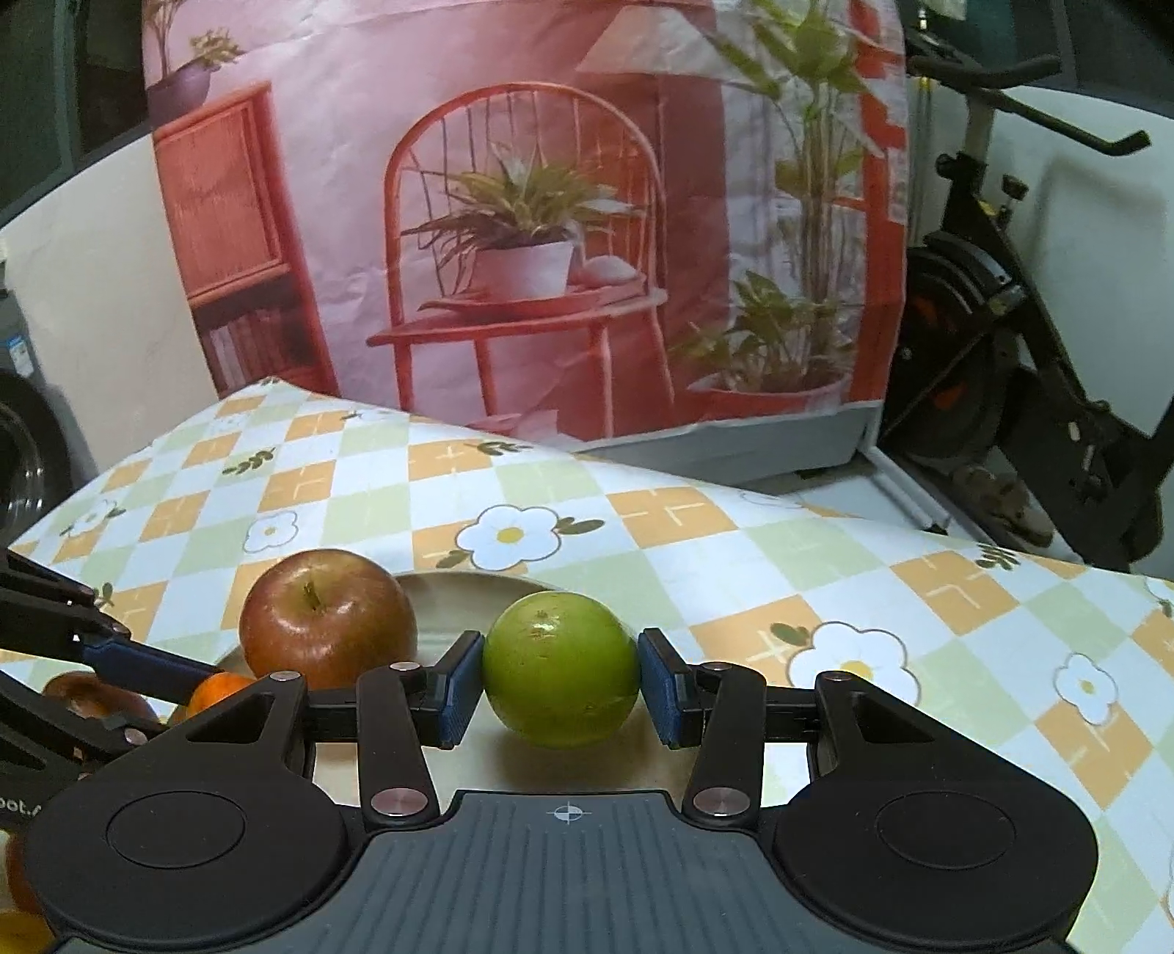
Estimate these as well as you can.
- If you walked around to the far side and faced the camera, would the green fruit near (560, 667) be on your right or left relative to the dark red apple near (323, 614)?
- Left.
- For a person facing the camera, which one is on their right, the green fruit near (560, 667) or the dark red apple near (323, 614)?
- The dark red apple.
